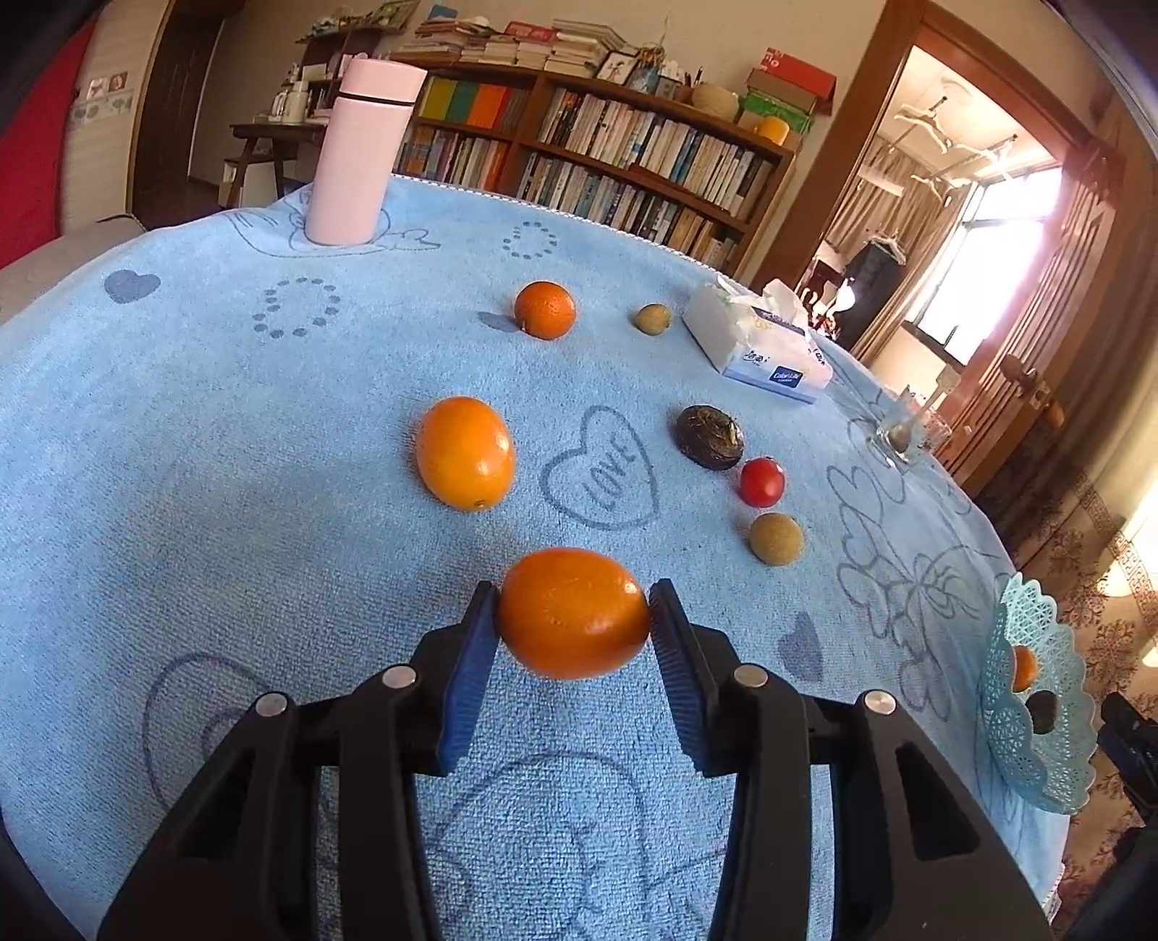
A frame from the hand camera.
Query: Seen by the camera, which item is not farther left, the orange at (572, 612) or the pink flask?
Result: the orange
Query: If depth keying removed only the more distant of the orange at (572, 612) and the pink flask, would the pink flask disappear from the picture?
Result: yes
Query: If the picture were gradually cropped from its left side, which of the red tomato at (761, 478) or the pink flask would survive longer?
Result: the red tomato
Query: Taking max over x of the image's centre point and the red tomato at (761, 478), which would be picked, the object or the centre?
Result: the object
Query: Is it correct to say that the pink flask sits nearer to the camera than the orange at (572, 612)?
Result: no
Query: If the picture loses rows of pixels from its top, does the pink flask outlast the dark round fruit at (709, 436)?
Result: no
